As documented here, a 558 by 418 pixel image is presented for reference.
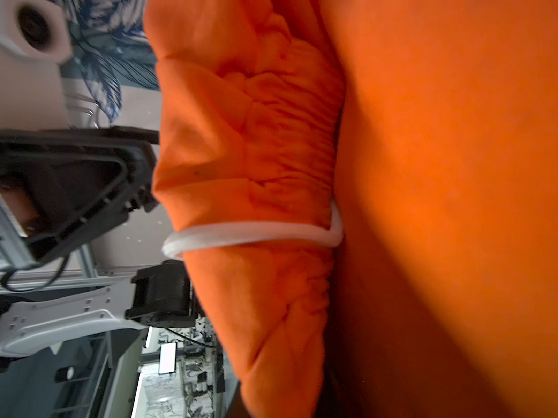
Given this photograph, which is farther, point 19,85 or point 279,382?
point 19,85

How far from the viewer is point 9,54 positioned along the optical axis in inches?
4.78

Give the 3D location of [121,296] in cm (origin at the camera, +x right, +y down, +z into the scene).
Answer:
(-21.8, 11.4, 32.9)

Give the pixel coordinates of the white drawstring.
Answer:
(256,232)

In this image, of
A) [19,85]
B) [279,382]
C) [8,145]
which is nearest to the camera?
[279,382]

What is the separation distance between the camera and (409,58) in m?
0.049

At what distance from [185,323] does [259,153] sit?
0.353 meters

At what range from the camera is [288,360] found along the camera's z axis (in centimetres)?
6.5

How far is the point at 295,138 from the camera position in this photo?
8.0 centimetres

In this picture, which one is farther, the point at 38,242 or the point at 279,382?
the point at 38,242

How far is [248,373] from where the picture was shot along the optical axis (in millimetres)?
63

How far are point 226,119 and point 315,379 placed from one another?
0.247ft

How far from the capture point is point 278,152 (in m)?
0.078

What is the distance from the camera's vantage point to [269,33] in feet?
0.246

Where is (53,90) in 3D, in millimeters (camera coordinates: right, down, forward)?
(-133, -65, 140)

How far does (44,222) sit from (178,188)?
96 mm

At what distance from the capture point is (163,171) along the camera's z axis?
0.243 feet
